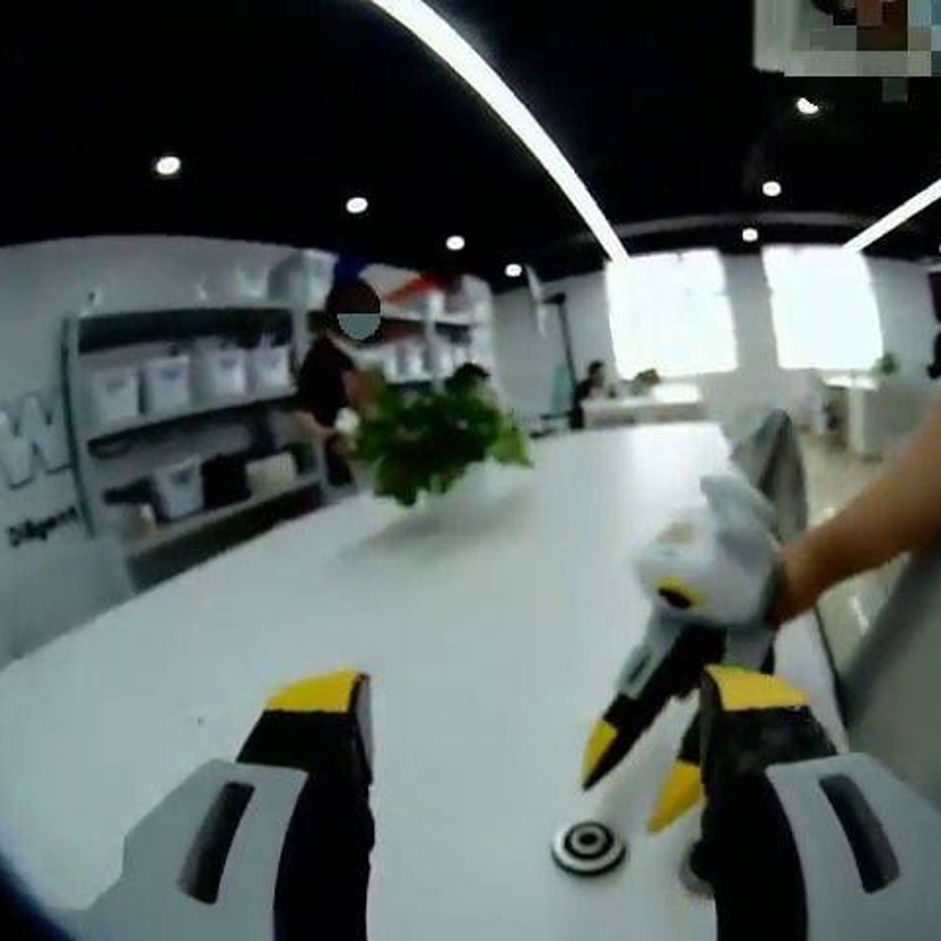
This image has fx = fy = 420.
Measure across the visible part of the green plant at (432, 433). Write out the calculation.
True size ≈ 31.0 cm
Edges: (356, 459), (503, 410)
Apparent size = √((503 - 356)² + (459 - 410)²) = 155 px
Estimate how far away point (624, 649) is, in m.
0.394
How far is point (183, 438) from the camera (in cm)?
188.8
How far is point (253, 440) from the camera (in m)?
2.394
